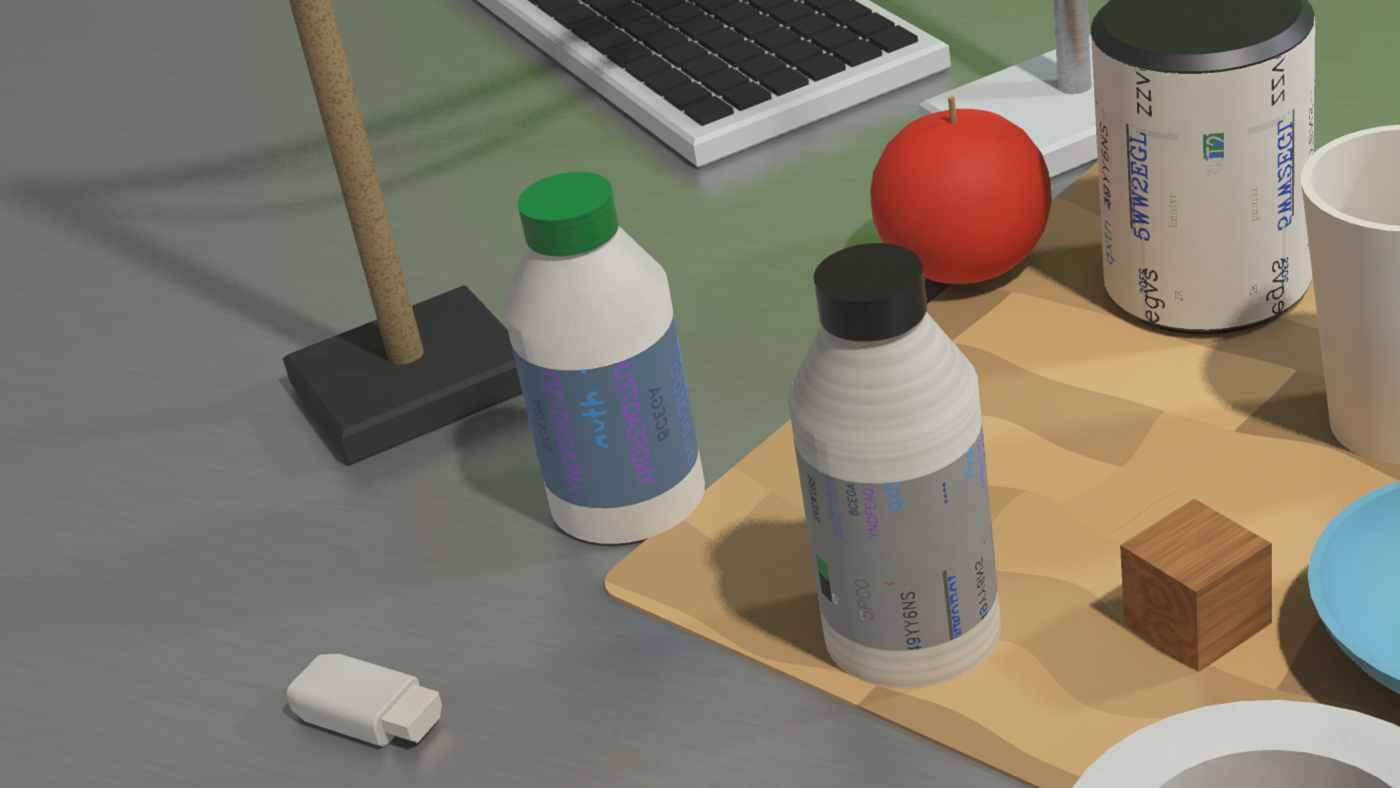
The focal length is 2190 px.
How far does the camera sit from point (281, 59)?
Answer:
109.4 centimetres
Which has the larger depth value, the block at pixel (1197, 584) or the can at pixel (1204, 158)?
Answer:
the can
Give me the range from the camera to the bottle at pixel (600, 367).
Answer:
68.7 centimetres
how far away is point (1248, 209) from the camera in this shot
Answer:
74.2 centimetres
